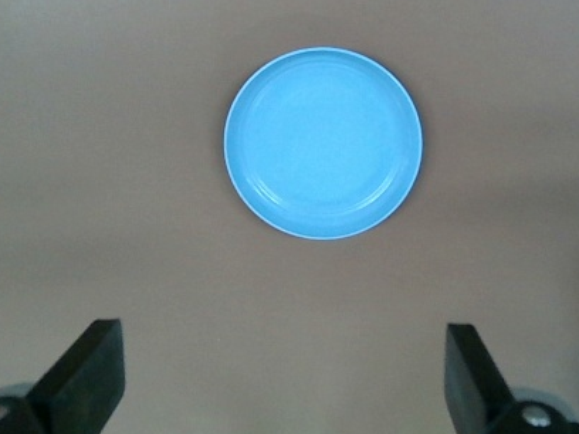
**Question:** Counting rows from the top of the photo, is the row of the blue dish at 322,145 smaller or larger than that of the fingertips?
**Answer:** smaller

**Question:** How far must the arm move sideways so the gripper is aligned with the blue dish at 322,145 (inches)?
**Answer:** 0.5 inches right

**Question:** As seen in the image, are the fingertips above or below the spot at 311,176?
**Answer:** below

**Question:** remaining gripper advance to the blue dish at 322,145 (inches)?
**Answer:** roughly 16.1 inches

